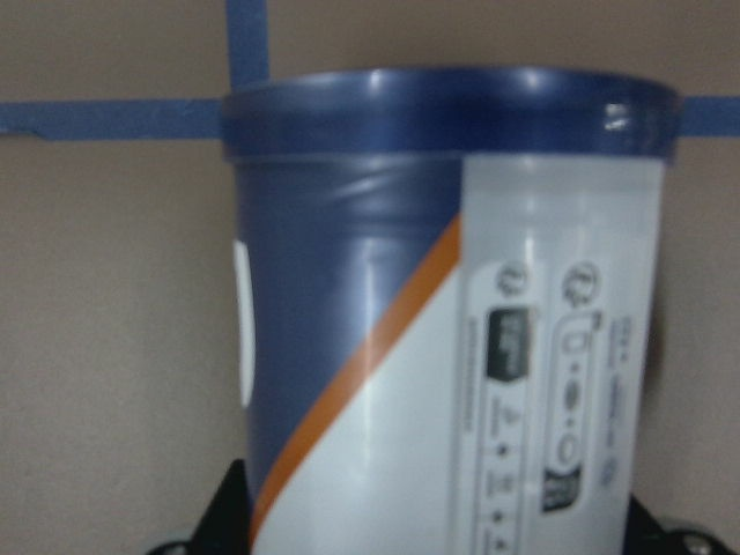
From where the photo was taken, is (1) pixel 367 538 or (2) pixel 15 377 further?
(2) pixel 15 377

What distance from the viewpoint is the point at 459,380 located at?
0.07m

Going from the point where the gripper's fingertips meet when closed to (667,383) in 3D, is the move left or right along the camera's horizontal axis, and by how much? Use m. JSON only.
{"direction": "right", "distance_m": 0.071}

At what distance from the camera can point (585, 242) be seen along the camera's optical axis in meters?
0.07

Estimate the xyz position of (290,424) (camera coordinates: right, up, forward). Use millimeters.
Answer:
(-12, -22, 83)

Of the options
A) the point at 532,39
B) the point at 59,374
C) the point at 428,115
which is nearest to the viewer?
the point at 428,115

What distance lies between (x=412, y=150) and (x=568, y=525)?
6.0 cm

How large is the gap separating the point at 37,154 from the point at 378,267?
4.80 inches

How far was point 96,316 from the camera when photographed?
0.503ft

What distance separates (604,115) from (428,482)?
60 mm

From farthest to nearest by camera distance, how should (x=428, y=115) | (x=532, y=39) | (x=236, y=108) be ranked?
(x=532, y=39)
(x=236, y=108)
(x=428, y=115)

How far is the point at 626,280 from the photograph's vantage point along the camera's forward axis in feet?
0.27

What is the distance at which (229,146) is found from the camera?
91 mm

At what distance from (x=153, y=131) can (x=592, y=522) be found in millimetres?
135

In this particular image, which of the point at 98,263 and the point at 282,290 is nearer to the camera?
the point at 282,290

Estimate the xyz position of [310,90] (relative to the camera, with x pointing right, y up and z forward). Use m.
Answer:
(-0.008, 0.025, 0.072)

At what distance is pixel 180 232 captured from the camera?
148 mm

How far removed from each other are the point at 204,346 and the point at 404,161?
0.11 metres

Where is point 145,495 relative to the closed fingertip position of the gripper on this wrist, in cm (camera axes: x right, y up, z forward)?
(-8.1, -0.8, 0.3)

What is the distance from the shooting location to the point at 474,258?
0.228ft

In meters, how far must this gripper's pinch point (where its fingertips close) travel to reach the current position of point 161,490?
0.08

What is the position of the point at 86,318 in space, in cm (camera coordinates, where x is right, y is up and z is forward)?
(-8.2, -1.1, 15.3)

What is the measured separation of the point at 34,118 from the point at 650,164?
0.490 feet

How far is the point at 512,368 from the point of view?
0.07 metres

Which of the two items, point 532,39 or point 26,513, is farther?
point 26,513

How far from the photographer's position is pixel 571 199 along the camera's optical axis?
0.07m
